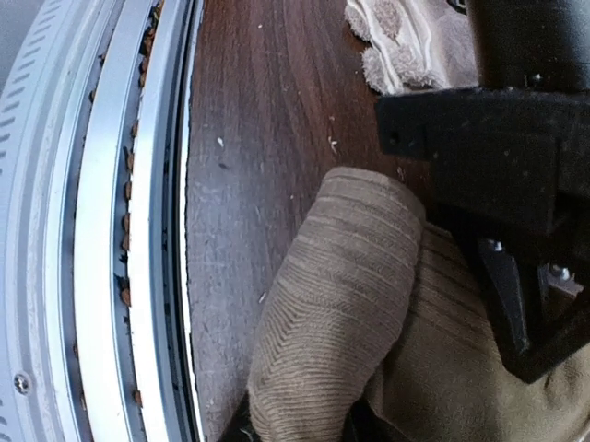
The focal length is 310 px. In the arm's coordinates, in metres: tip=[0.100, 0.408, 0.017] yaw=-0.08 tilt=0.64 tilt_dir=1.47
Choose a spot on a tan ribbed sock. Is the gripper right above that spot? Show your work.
Tan ribbed sock: pixel (336, 308)
Spot straight below the gripper: (304, 387)
Offset right in the picture ≈ 0.008 m
Offset up in the picture ≈ 0.028 m
Picture right, in the arm's axes = (cos(yaw), sin(yaw)) = (cos(-0.08), sin(-0.08)) = (0.997, -0.080)
Picture up, in the arm's axes = (-sin(yaw), cos(yaw)) = (0.080, 0.997)
Move = offset right × picture right + offset up × picture up = 0.008 × (0.997, -0.080) + 0.028 × (0.080, 0.997) = (0.010, 0.027) m
Goal = tip + move = (0.100, 0.408) + (0.010, 0.027) = (0.110, 0.435) m
Distance to move = √(0.010² + 0.027²) = 0.029 m
Lined up (within 0.02 m)? 0.029 ≥ 0.02, so no
